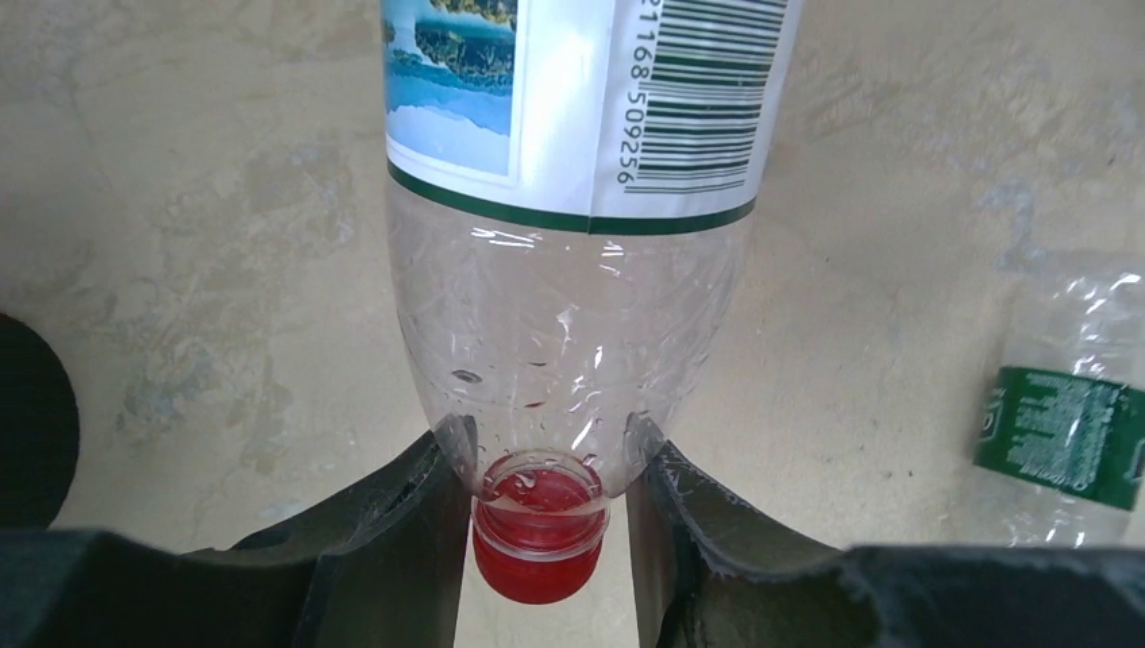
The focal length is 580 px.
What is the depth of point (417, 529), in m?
0.08
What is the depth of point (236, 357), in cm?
37.6
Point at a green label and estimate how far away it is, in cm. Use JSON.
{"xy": [1063, 424], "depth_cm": 26.6}
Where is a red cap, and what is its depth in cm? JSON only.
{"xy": [535, 546], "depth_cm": 11.2}
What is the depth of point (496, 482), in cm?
10.3
